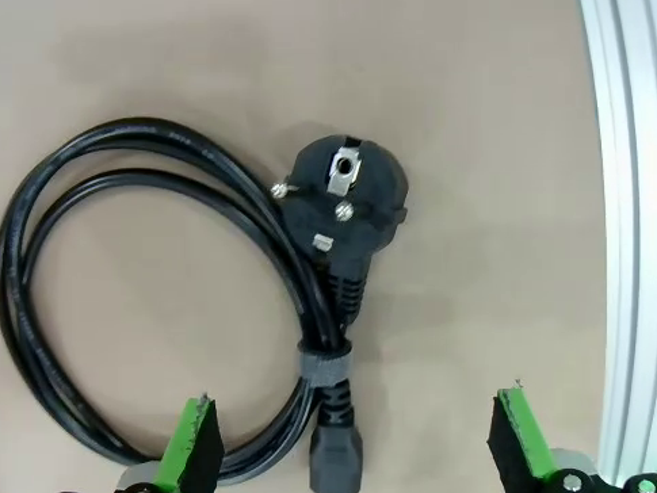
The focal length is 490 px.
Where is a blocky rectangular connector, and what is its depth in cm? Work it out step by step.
Position in the image: (335, 454)
Edges: (310, 462), (362, 462)
Size in the image = 362 - 310 = 52 px
Physical size: about 2.1 cm
Depth = focal length * physical size / size in the image = 490 * 2.1 / 52 = 19.8 cm
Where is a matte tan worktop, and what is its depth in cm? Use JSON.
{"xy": [333, 15], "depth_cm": 15.7}
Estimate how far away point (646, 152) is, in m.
0.308
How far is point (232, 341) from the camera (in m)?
0.193
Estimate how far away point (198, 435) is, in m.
0.118
